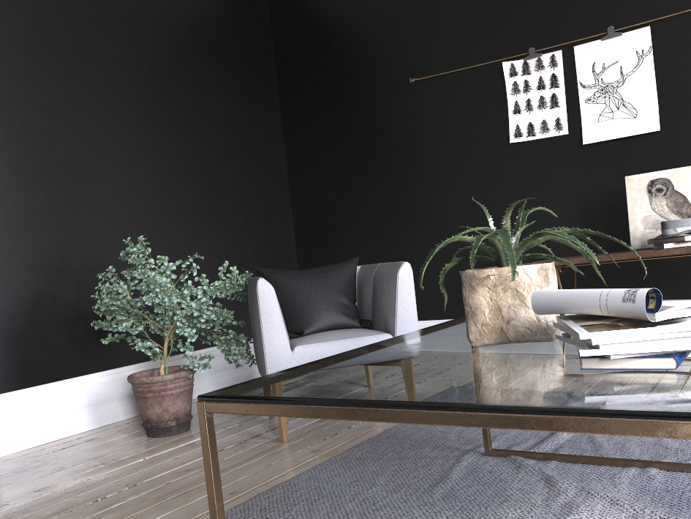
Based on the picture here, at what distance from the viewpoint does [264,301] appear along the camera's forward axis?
308 centimetres

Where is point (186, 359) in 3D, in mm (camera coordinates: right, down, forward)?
(-1125, 707, 4539)

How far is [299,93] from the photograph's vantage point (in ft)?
18.4

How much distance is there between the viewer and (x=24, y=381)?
3597 millimetres

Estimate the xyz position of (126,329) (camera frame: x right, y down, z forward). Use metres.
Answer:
(-1.18, 0.38, 3.47)

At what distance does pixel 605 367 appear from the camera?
1.17 m

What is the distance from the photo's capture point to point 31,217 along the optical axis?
3732 millimetres

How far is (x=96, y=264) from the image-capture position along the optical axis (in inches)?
160

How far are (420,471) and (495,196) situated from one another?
2.67 m

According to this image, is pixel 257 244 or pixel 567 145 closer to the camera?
pixel 567 145

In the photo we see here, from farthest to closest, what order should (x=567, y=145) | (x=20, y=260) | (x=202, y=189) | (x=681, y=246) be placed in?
1. (x=202, y=189)
2. (x=567, y=145)
3. (x=20, y=260)
4. (x=681, y=246)

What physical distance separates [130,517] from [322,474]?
723 millimetres

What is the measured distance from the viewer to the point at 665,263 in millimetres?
4058

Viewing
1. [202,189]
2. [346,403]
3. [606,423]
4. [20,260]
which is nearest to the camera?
[606,423]

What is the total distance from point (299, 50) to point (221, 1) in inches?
29.1

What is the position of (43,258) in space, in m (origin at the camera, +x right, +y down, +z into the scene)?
(-1.77, 0.00, 3.77)

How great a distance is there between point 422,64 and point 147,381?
121 inches

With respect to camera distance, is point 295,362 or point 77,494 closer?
point 77,494

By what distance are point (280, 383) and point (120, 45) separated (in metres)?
3.70

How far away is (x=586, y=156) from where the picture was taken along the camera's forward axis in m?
4.29

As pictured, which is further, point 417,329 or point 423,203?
point 423,203

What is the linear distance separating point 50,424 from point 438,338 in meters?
2.73

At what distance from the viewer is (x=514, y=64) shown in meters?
4.52
